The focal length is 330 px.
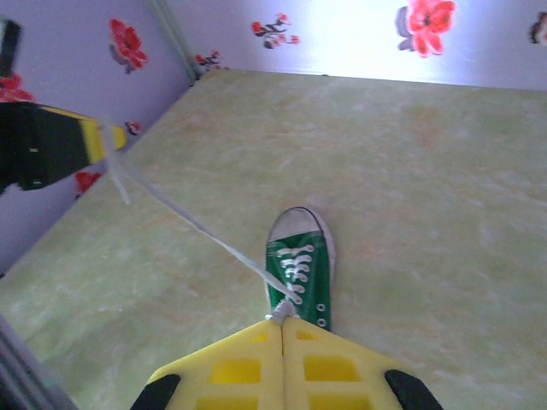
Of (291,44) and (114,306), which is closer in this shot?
(114,306)

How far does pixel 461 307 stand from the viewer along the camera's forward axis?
35.9cm

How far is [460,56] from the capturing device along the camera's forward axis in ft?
1.742

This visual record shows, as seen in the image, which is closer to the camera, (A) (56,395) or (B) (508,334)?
(B) (508,334)

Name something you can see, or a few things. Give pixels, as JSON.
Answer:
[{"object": "taut lace strand", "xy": [189, 219]}]

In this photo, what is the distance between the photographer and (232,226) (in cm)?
52.6

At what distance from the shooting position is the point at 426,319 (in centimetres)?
36.2

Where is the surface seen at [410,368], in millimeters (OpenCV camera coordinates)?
(138, 167, 339)

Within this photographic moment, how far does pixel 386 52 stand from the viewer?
594mm

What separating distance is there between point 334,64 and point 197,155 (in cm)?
33.3

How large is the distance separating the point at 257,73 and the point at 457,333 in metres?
0.681

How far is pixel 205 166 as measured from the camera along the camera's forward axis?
25.15 inches

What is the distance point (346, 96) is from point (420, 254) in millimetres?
361

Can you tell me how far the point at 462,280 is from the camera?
0.375 m

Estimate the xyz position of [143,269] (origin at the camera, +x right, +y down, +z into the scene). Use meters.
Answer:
(-0.211, 0.102, 0.527)

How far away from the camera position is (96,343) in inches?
18.44

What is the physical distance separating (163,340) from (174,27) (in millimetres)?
746

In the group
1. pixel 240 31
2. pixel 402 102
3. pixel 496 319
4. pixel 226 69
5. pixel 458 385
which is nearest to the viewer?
pixel 458 385
